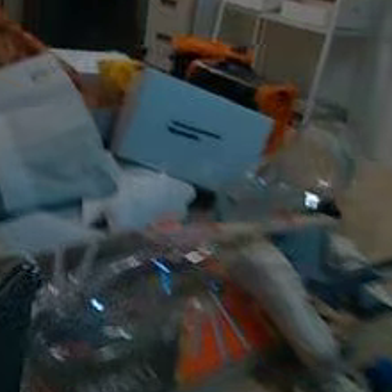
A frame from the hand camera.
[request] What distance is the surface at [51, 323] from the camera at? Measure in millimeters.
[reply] Approx. 339 mm.
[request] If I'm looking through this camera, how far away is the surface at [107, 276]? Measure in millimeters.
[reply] Approx. 367 mm.
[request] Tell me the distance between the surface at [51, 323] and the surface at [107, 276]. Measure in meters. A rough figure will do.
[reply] Approx. 0.04 m.
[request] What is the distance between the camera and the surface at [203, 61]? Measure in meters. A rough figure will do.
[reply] Approx. 0.69 m.
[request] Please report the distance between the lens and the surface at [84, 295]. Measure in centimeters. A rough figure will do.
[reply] Approx. 36 cm.
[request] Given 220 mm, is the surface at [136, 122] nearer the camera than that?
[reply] No.
